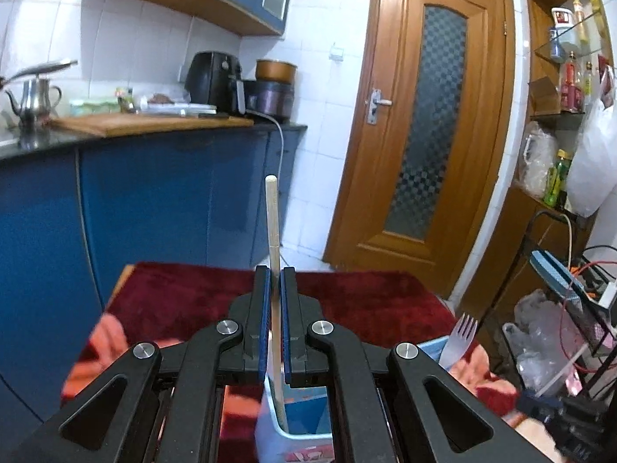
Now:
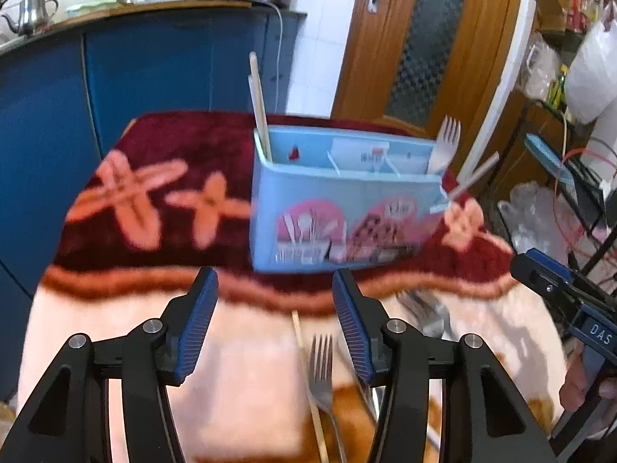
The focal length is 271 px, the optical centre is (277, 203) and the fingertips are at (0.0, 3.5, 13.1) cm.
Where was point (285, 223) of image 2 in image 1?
[295, 455]
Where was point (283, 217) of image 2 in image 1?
[293, 453]
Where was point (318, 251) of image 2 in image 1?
[325, 461]
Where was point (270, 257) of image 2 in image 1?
out of view
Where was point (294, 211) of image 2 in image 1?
[304, 450]
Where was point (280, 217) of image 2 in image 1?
[290, 454]
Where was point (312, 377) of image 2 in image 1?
out of view
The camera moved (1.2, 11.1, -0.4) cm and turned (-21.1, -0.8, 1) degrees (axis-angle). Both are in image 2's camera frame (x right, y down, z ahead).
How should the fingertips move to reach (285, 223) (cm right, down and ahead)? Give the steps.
Same point in image 1: (295, 455)
Lens distortion: too large to triangulate
Estimated depth ≈ 19.6 cm
Right of the camera = (x − centre x) × depth ÷ focal length = (285 − 277) × 19.6 ÷ 271 = 0.6 cm
Down from the camera = (y − centre y) × depth ÷ focal length = (223 − 203) × 19.6 ÷ 271 = 1.4 cm
From the fingertips = (right, down, depth) − fingertips = (0.6, 1.4, 19.6) − (0.0, 3.5, 13.1) = (0.6, -2.1, 6.5) cm
Between the fingers? no
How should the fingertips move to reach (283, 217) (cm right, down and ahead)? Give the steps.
Same point in image 1: (293, 453)
Lens distortion: too large to triangulate
Estimated depth ≈ 19.2 cm
Right of the camera = (x − centre x) × depth ÷ focal length = (283 − 277) × 19.2 ÷ 271 = 0.4 cm
Down from the camera = (y − centre y) × depth ÷ focal length = (217 − 203) × 19.2 ÷ 271 = 1.0 cm
From the fingertips = (right, down, depth) − fingertips = (0.4, 1.0, 19.2) − (0.0, 3.5, 13.1) = (0.4, -2.5, 6.1) cm
Between the fingers? no
